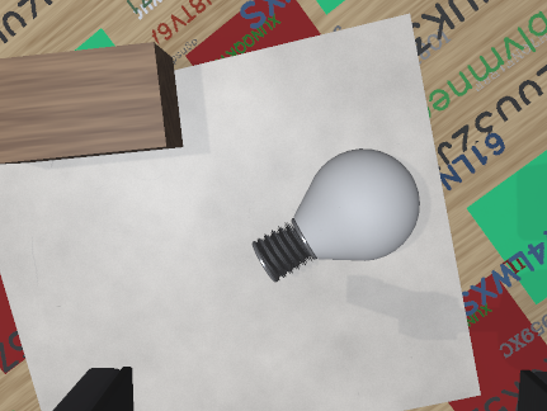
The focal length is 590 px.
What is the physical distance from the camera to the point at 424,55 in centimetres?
33.1

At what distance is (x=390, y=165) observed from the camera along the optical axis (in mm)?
289

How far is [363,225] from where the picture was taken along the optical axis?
28.0 centimetres

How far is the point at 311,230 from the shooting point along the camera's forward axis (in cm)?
29.3

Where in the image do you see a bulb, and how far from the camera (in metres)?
(345, 215), 0.281 metres

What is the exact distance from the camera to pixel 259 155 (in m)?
0.34

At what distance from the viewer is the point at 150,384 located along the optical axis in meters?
0.35

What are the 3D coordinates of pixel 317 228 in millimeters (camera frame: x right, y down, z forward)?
(22, 12, 291)

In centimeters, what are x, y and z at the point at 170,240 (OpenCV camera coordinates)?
(-5.9, 2.0, 34.0)

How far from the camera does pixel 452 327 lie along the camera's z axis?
0.34m

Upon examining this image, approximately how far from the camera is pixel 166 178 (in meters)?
0.34

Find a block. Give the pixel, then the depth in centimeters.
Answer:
(75,104), 28.7 centimeters
